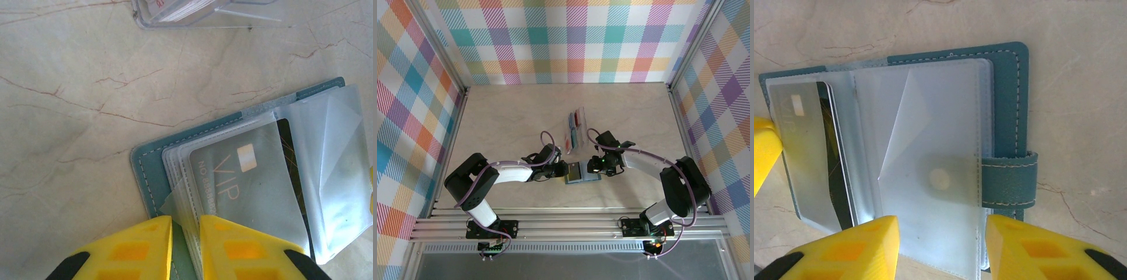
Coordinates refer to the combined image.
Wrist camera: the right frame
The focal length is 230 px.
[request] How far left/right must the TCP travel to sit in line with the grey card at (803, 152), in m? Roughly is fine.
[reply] 0.08 m to the left
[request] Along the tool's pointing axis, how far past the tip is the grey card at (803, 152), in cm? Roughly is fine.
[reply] About 5 cm
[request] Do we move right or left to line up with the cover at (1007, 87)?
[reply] Right
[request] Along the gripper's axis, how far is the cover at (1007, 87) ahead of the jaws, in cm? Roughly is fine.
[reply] About 2 cm
